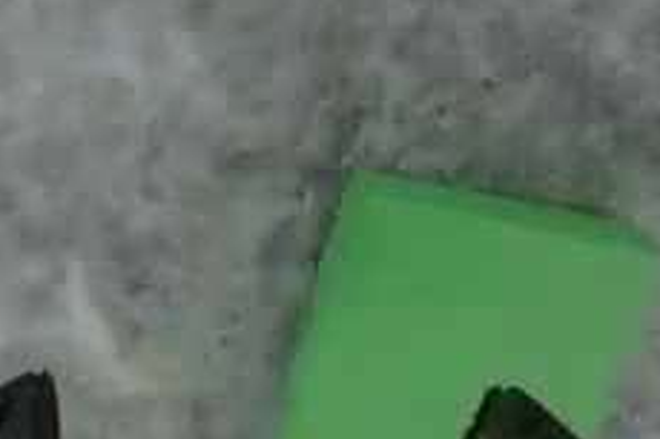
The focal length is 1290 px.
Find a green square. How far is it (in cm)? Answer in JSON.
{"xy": [451, 294], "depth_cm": 14.1}
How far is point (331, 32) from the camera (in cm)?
14.0
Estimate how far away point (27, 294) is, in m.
0.153
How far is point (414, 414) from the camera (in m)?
0.148
